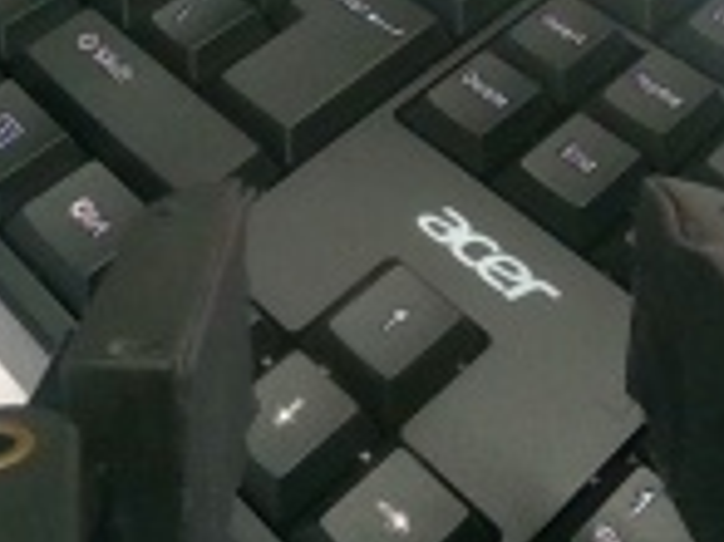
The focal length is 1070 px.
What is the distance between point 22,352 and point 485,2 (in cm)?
9.2

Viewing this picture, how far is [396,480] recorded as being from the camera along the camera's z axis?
13.1cm

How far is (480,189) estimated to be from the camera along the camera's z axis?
0.158 meters

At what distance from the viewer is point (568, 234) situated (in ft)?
0.501

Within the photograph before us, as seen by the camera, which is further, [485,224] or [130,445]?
[485,224]

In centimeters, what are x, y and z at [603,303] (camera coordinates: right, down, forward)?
(3.3, 0.4, 14.6)

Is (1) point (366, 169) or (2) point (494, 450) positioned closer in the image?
(2) point (494, 450)

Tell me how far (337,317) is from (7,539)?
0.276ft

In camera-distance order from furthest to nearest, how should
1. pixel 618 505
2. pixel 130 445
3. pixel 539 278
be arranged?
pixel 539 278
pixel 618 505
pixel 130 445

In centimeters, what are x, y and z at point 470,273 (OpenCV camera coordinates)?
(1.5, 0.0, 15.0)

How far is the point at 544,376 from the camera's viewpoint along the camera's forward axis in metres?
0.141

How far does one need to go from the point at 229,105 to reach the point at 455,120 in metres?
0.036

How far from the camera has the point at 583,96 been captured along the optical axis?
16.6cm

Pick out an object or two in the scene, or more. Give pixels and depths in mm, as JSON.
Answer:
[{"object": "arrow keys", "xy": [352, 416], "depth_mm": 135}, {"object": "Acer logo", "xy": [490, 258], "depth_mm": 151}]

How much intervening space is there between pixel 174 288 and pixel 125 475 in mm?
15

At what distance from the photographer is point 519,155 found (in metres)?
0.162

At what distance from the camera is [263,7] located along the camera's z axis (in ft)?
0.587

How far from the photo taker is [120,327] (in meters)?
0.076
